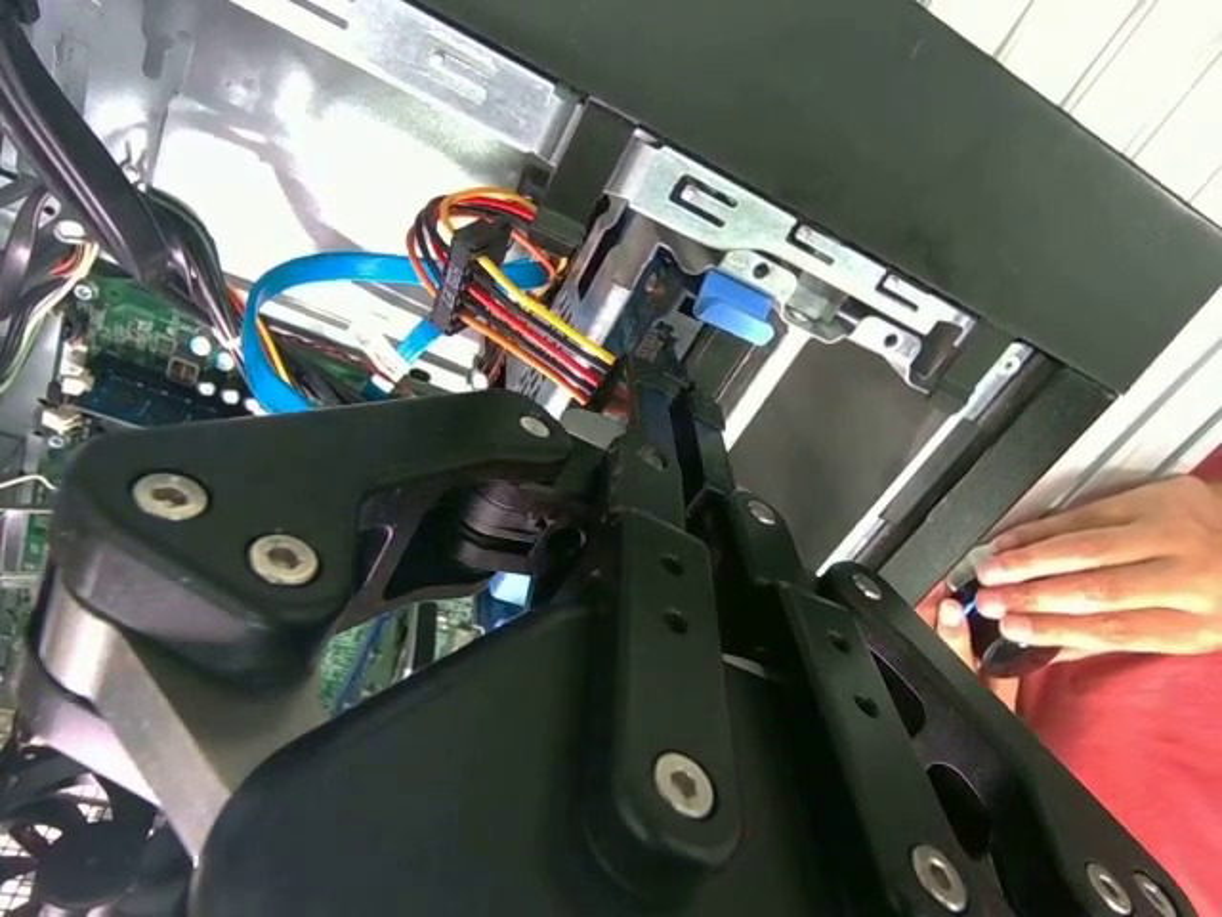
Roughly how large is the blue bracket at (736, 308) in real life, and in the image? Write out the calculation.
Physical span ≈ 1.8 cm
Opposite edges: (698, 289), (775, 327)
Span in the image = sqrt((775 - 698)^2 + (327 - 289)^2) = 86 px
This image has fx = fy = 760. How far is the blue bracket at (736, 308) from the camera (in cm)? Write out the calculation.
Distance = focal length * physical span / span in the image = 760 * 1.8 / 86 = 15.9 cm
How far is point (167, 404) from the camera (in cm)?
29.4
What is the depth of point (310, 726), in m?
0.07
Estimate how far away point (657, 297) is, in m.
0.17
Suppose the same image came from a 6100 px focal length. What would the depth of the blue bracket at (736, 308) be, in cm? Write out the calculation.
Distance = focal length * physical span / span in the image = 6100 * 1.8 / 86 = 127.7 cm
